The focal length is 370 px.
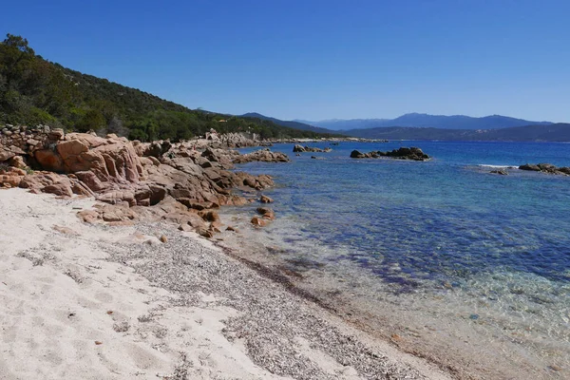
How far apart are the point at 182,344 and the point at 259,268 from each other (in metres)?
6.50

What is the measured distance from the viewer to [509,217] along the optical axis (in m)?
22.2

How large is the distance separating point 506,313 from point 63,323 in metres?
10.6

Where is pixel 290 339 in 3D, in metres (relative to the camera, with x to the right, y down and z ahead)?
(0.10, 2.99, 7.39)

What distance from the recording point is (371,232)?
711 inches

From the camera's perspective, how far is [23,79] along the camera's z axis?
121ft

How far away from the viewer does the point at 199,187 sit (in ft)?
82.5

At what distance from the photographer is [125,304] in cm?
741

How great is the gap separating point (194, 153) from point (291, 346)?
119ft

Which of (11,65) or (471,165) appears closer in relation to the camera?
(11,65)

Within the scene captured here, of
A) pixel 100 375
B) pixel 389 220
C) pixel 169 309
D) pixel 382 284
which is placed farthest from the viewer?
pixel 389 220

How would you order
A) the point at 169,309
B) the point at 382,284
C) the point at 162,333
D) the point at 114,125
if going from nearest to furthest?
the point at 162,333
the point at 169,309
the point at 382,284
the point at 114,125

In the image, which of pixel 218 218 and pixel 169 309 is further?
pixel 218 218

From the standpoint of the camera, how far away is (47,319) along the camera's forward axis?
6.08 m

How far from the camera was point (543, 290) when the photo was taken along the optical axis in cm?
1166

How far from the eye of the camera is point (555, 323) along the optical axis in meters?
9.59

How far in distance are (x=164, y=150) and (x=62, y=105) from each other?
16.3 m

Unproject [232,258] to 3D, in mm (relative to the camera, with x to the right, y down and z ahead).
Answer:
(-1907, 2491, 13375)

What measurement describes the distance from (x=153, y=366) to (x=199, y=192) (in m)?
19.1

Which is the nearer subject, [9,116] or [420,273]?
[420,273]

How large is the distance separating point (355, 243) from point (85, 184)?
12990 millimetres

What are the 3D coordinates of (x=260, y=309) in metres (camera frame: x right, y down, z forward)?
(-0.58, 2.84, 8.80)

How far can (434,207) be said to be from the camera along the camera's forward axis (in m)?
24.7
